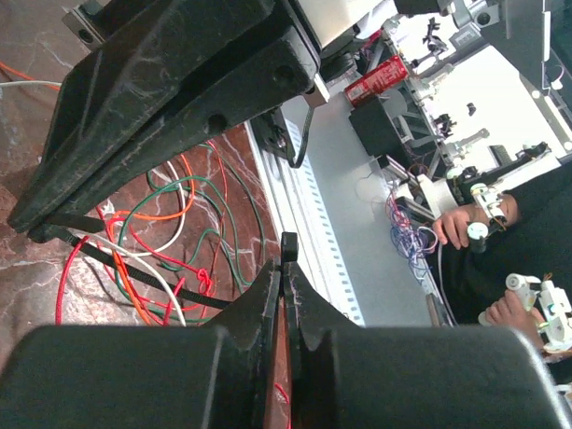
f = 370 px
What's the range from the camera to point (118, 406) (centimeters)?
3.0 cm
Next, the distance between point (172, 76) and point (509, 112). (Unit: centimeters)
368.7 cm
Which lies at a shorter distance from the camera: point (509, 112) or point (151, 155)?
Point (151, 155)
